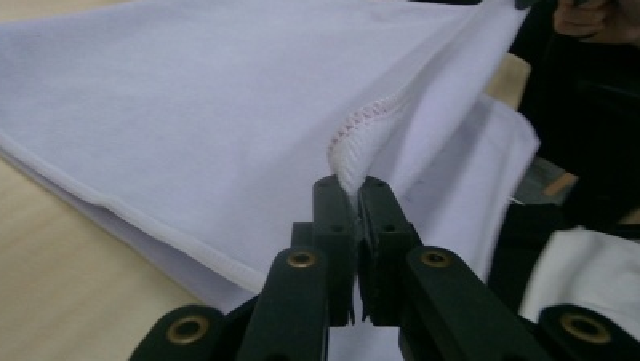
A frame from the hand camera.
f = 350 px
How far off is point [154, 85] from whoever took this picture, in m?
0.271
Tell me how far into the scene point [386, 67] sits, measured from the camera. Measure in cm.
35.1
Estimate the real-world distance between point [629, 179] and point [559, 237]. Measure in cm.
18.5
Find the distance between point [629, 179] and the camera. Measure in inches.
16.6
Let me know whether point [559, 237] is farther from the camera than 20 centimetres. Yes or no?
yes
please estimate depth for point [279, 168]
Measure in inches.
9.5
